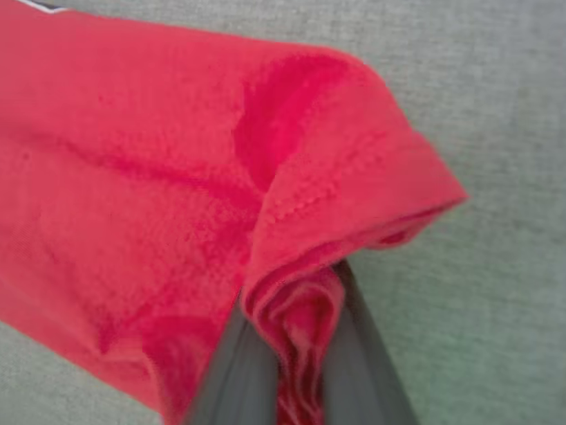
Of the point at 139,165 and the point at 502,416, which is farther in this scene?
the point at 139,165

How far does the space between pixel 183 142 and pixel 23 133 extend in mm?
85

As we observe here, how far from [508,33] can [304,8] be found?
63 millimetres

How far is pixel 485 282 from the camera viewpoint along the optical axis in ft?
0.310

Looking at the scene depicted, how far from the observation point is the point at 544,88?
9.0 centimetres

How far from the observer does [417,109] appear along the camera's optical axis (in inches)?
3.87

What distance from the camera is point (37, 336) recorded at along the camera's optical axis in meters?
0.142

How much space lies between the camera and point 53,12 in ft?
0.451

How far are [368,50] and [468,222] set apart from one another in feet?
0.198

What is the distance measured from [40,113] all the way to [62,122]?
0.013m

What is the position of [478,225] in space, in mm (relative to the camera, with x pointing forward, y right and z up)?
(94, 56, -4)

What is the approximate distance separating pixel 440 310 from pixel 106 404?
0.130 meters

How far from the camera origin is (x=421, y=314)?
0.326 feet

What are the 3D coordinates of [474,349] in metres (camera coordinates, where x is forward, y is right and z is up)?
(0.096, 0.055, -0.039)

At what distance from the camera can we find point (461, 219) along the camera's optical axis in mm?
95

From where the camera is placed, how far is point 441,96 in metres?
0.097

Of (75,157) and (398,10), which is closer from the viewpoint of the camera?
(398,10)

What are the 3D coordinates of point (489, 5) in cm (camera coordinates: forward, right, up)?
(9.4, 6.1, 6.1)

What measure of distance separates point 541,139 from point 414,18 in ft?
0.169

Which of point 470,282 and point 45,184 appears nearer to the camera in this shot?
point 470,282

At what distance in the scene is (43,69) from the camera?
0.140m
